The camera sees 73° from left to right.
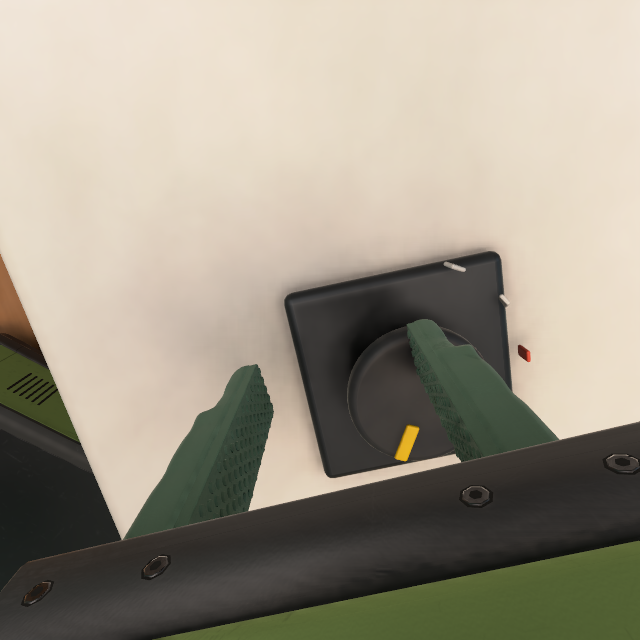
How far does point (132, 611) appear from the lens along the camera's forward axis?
6.1cm

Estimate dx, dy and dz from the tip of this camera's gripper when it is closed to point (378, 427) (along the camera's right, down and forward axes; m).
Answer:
(0.018, 0.027, 0.007)

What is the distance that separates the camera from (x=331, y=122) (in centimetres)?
18.8

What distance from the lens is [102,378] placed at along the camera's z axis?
219 millimetres

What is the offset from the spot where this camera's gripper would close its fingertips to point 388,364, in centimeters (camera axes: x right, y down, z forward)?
(2.1, -0.2, -0.2)

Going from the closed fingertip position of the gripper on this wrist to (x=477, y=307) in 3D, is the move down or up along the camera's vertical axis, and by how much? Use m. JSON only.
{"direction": "up", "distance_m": 0.027}

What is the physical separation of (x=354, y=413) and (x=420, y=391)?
30 mm

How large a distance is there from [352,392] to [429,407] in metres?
0.035

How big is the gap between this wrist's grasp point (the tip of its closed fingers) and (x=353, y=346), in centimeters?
2.6

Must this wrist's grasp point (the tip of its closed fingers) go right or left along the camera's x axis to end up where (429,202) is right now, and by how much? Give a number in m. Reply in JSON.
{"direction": "right", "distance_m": 0.043}

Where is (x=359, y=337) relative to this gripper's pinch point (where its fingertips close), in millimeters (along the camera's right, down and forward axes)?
(11, -13, 22)

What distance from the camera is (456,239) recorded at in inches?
8.06

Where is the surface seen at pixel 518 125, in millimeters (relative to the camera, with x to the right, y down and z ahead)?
(88, -86, 191)

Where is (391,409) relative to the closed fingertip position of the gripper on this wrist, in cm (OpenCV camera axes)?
(2.4, 1.8, 0.5)

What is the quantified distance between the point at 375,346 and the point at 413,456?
0.055 meters

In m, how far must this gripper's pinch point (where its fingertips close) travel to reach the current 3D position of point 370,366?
0.014

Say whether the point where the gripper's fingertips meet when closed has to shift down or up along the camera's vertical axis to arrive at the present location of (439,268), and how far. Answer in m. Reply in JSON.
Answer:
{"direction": "up", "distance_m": 0.045}

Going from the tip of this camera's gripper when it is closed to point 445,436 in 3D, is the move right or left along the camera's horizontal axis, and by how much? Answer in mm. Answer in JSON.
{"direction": "right", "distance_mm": 48}

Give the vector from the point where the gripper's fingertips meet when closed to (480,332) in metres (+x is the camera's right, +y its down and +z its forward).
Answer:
(0.069, -0.015, 0.023)

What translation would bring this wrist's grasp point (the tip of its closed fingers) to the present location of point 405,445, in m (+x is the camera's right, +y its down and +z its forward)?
(0.030, 0.035, 0.008)
